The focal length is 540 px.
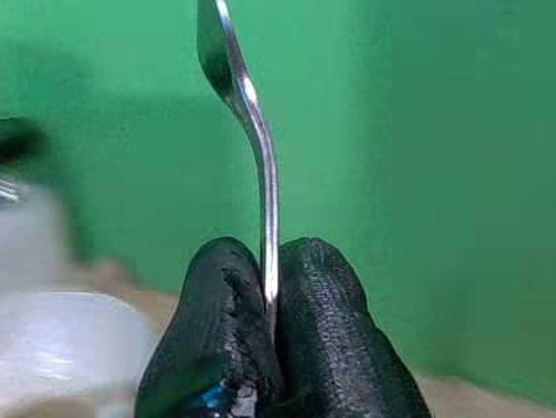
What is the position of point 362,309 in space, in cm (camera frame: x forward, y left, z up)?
(7.6, -1.2, -1.4)

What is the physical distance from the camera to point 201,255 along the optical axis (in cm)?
8.5

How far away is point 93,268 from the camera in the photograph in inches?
18.16

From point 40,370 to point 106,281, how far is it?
15.4 cm

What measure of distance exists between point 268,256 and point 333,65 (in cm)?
25.1

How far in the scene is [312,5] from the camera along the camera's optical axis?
312mm

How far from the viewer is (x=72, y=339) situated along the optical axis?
1.036 feet

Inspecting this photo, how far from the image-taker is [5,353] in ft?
1.003

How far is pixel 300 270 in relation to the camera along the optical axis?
0.083 m

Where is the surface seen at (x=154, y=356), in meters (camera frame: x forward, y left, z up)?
(0.068, 0.016, -0.019)

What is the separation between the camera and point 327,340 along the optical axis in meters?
0.068

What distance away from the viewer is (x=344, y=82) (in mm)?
320

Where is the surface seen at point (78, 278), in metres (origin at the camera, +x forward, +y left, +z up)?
(0.445, 0.170, -0.059)

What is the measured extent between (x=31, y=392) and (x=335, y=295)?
0.962 ft

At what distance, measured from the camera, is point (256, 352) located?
2.52 inches

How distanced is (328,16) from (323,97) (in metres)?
0.046
